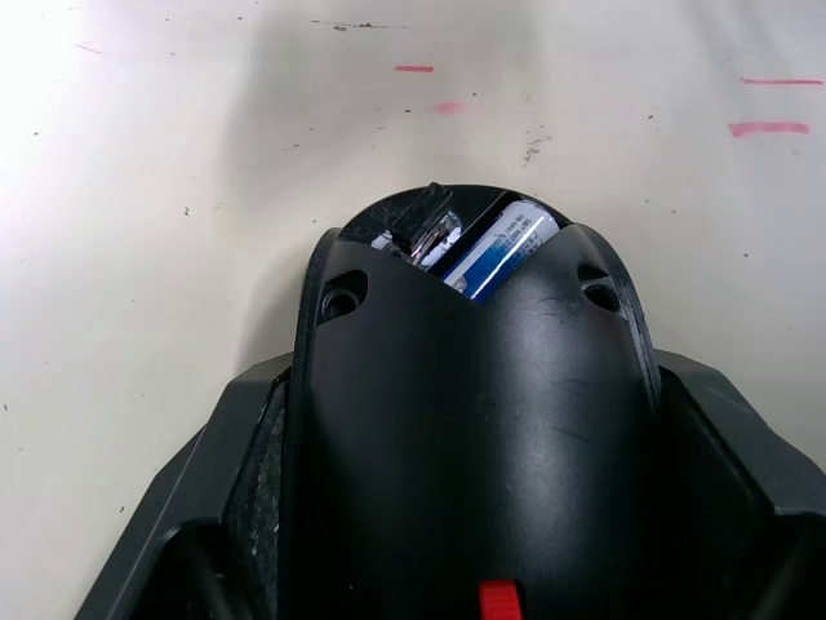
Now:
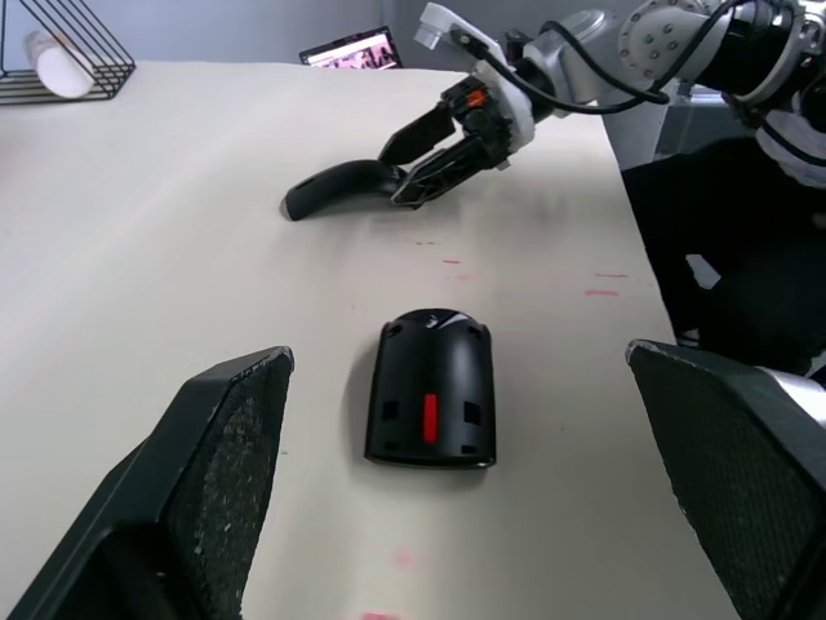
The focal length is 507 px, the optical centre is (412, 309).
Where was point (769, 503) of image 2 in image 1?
on the gripper
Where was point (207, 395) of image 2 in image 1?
on the gripper
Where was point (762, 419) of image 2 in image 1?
on the gripper
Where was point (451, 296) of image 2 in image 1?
[422, 159]
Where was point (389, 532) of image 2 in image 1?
out of view
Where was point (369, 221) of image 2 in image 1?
out of view
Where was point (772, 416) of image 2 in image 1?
on the gripper
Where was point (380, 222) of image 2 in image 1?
out of view
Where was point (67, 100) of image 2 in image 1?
out of view
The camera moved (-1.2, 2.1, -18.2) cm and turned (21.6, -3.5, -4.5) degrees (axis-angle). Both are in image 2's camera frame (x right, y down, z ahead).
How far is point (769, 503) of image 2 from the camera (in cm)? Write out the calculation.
Same point in image 1: it moves with the camera, so can't triangulate
Depth ≈ 6.3 cm
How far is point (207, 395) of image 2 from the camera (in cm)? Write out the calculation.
Same point in image 1: it moves with the camera, so can't triangulate
Depth ≈ 7.0 cm
